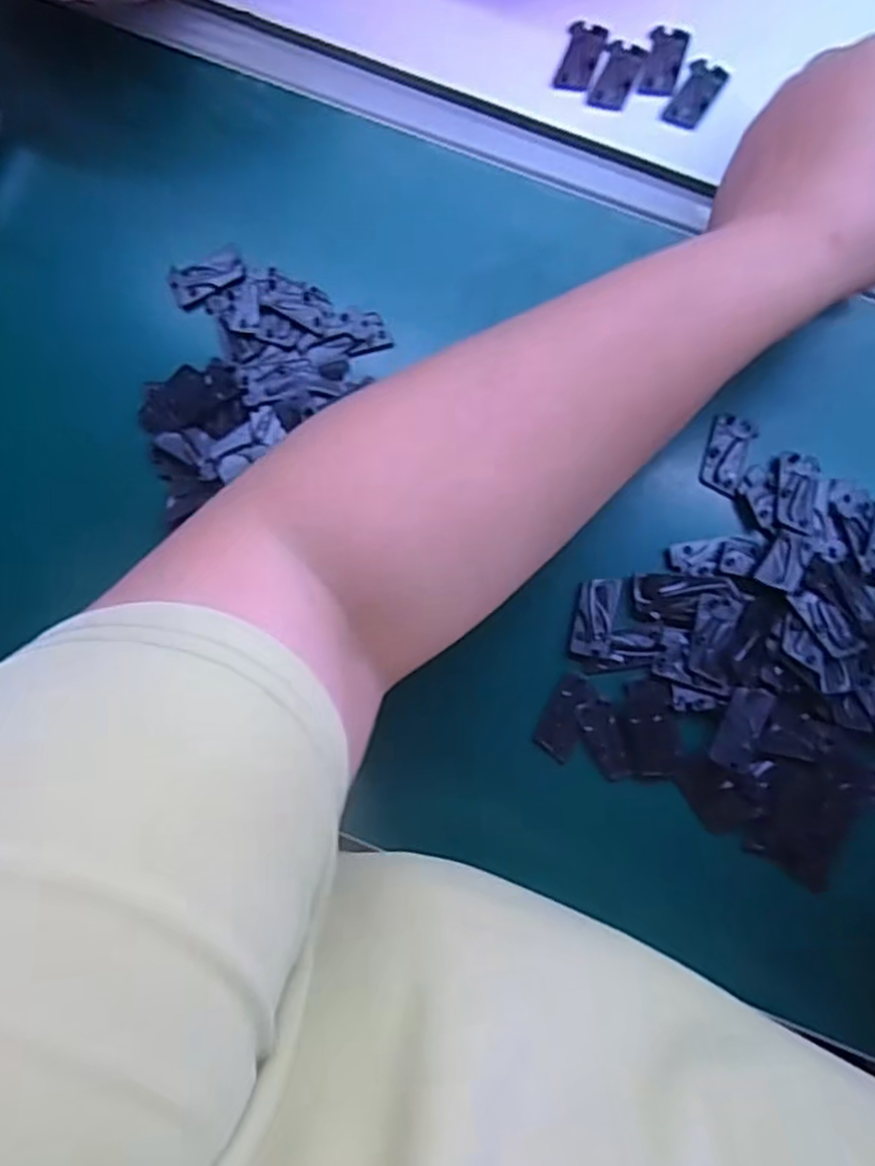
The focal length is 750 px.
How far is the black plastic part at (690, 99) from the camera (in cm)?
34.0
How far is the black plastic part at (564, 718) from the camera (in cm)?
31.3
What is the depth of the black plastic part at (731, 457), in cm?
32.7
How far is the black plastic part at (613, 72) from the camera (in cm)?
34.2
